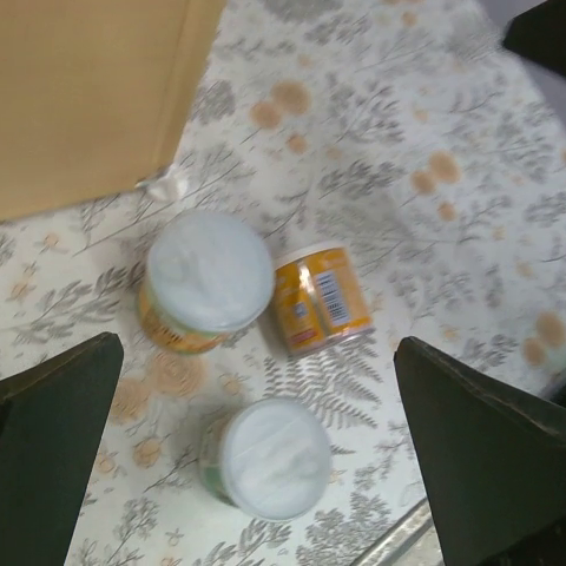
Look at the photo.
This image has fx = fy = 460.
Prompt: What's the camera depth reading for the white-lidded can seen at column 265, row 459? Round it. Reply in plain English.
Response: 26 centimeters, roughly.

